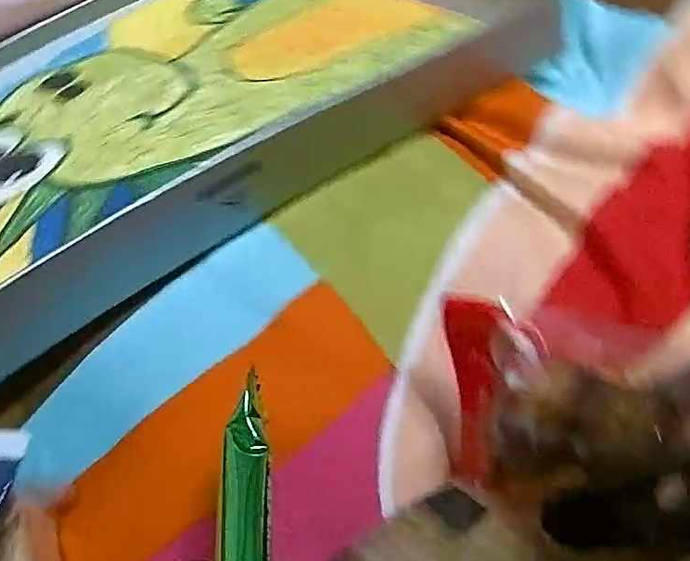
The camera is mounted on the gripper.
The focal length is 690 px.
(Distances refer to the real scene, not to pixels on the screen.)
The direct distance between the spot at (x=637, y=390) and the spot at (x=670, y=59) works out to 20.6 cm.
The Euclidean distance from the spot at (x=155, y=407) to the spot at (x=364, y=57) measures 20.3 cm.
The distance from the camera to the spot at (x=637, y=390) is 14.8 cm.
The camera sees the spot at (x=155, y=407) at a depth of 20.7 cm.
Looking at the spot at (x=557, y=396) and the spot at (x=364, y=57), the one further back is the spot at (x=364, y=57).
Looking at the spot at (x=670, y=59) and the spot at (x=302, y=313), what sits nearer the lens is the spot at (x=302, y=313).
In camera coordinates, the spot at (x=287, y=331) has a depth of 22.1 cm.
